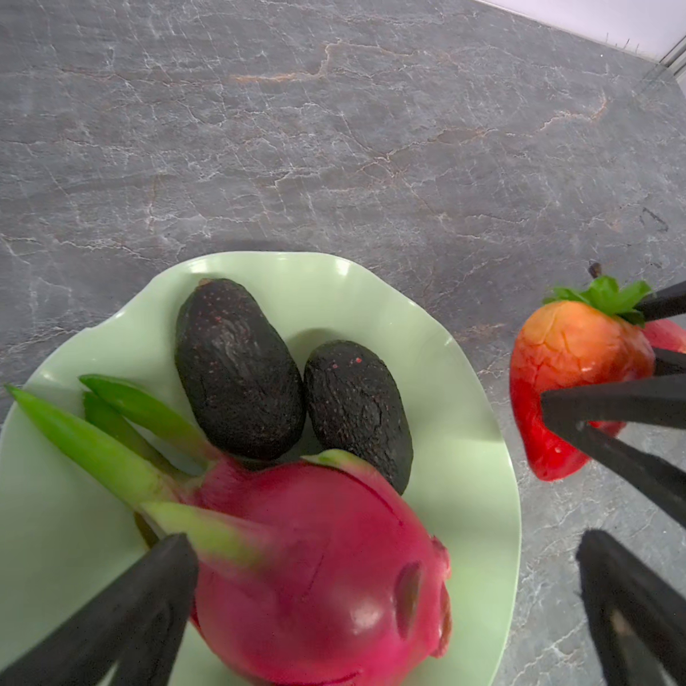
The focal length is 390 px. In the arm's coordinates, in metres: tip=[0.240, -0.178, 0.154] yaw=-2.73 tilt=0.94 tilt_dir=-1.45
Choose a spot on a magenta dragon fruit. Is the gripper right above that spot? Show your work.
Magenta dragon fruit: pixel (327, 570)
Where the gripper would land: (321, 548)
Error right in the image ~ 0.003 m
Error up in the image ~ -0.007 m
Image right, in the arm's axes = (cos(yaw), sin(yaw)) = (cos(-2.73), sin(-2.73)) = (-0.916, -0.400)
Image up, in the arm's axes = (-sin(yaw), cos(yaw)) = (0.400, -0.916)
Move = error right * image right + error up * image up = 0.003 * (-0.916, -0.400) + (-0.007) * (0.400, -0.916) = (-0.006, 0.005) m
Target = tip + move = (0.240, -0.178) + (-0.006, 0.005) = (0.234, -0.173) m
Length of the move = sqrt((-0.006)**2 + 0.005**2) = 0.008 m
Lined up (within 0.02 m)? 0.008 < 0.02, so yes
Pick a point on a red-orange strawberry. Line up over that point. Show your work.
Red-orange strawberry: pixel (570, 362)
Where the gripper would land: (321, 548)
Error right in the image ~ 0.079 m
Error up in the image ~ 0.059 m
Image right, in the arm's axes = (cos(yaw), sin(yaw)) = (cos(-2.73), sin(-2.73)) = (-0.916, -0.400)
Image up, in the arm's axes = (-sin(yaw), cos(yaw)) = (0.400, -0.916)
Move = error right * image right + error up * image up = 0.079 * (-0.916, -0.400) + 0.059 * (0.400, -0.916) = (-0.049, -0.086) m
Target = tip + move = (0.240, -0.178) + (-0.049, -0.086) = (0.191, -0.264) m
Length of the move = sqrt((-0.049)**2 + (-0.086)**2) = 0.099 m
Lined up before moving (within 0.02 m)? 0.099 >= 0.02, so no
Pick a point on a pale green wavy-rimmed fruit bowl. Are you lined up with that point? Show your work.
Pale green wavy-rimmed fruit bowl: pixel (60, 535)
Where the gripper would land: (321, 548)
Error right in the image ~ -0.090 m
Error up in the image ~ 0.003 m
Image right, in the arm's axes = (cos(yaw), sin(yaw)) = (cos(-2.73), sin(-2.73)) = (-0.916, -0.400)
Image up, in the arm's axes = (-sin(yaw), cos(yaw)) = (0.400, -0.916)
Move = error right * image right + error up * image up = -0.090 * (-0.916, -0.400) + 0.003 * (0.400, -0.916) = (0.084, 0.033) m
Target = tip + move = (0.240, -0.178) + (0.084, 0.033) = (0.324, -0.145) m
Length of the move = sqrt(0.084**2 + 0.033**2) = 0.090 m
Lined up (within 0.02 m)? 0.090 >= 0.02, so no
